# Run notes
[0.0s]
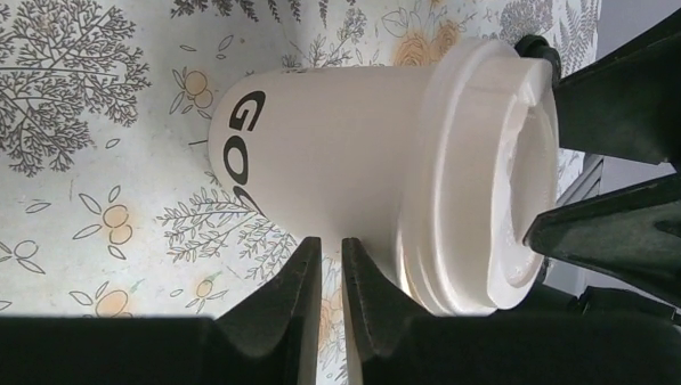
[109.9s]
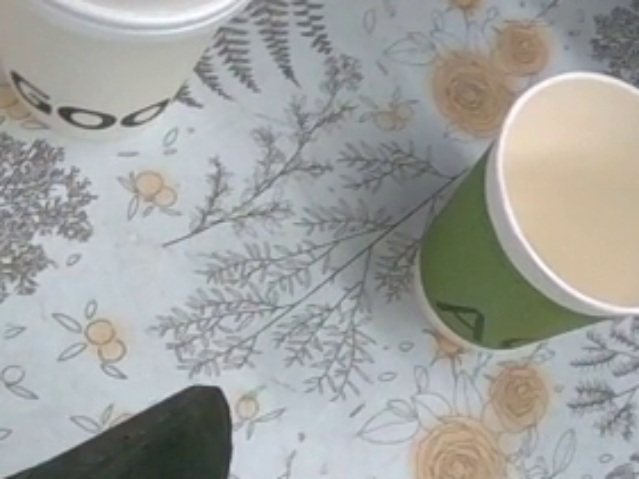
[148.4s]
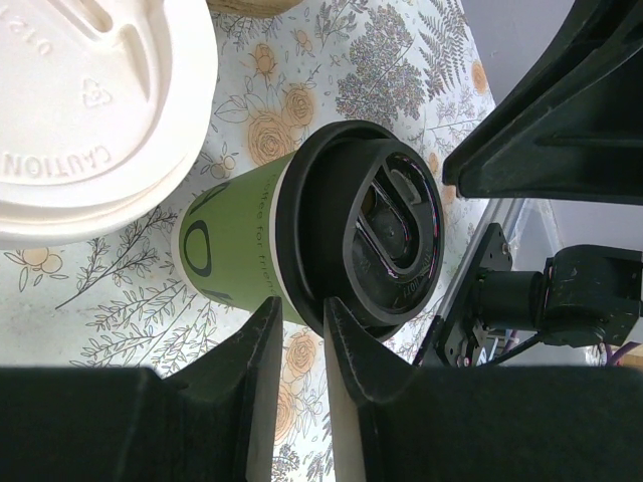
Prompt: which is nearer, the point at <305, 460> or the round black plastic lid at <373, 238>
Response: The round black plastic lid at <373, 238>

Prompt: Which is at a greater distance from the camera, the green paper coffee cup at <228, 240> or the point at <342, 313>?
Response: The green paper coffee cup at <228, 240>

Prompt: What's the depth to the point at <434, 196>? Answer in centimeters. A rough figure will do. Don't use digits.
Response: Nineteen centimetres

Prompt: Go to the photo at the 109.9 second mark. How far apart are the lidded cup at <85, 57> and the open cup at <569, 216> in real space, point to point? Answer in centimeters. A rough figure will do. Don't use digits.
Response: Eighteen centimetres

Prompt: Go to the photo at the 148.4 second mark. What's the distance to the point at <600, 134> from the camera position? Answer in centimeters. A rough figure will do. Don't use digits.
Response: Seventeen centimetres

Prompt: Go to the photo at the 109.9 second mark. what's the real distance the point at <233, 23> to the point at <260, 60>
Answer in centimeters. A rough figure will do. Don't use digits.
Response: Two centimetres

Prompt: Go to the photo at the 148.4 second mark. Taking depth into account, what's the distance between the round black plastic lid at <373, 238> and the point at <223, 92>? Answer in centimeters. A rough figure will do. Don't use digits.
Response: Fifteen centimetres

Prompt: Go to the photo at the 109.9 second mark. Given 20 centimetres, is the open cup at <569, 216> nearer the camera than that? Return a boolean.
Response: False

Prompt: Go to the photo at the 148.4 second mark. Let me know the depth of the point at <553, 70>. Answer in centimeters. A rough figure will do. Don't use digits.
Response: Eighteen centimetres

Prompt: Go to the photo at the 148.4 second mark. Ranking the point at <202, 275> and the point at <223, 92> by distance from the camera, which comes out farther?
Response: The point at <223, 92>

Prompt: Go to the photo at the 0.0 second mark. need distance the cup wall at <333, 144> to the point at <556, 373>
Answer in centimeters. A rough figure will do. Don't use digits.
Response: Thirteen centimetres

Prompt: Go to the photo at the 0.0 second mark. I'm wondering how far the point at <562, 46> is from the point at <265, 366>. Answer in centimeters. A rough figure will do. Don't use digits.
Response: Fifty-two centimetres

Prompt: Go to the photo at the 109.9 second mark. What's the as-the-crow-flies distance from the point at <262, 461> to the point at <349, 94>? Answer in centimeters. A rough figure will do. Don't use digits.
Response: Sixteen centimetres

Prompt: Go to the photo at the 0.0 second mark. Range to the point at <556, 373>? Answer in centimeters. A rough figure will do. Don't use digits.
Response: Three centimetres

